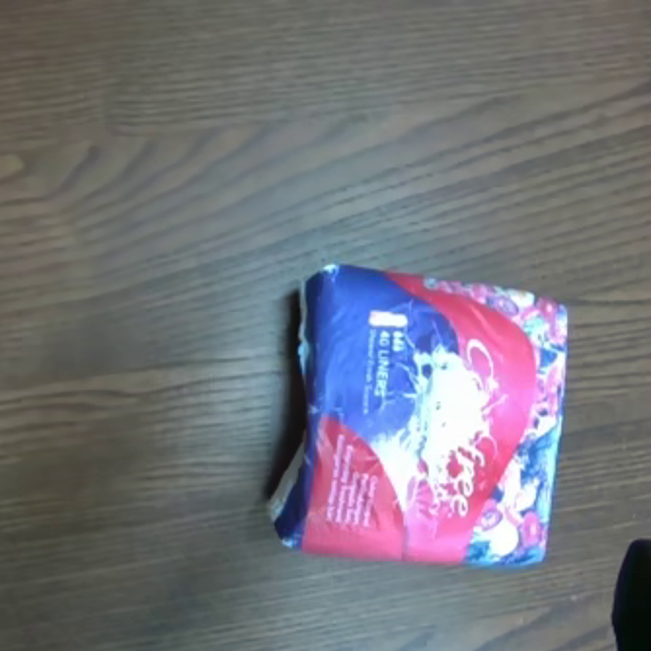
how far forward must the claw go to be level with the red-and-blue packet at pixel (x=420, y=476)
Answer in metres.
0.157 m
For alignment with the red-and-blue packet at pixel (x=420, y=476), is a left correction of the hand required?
No
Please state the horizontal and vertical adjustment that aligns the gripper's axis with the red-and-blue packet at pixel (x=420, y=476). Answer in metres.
Right 0.064 m, down 0.100 m
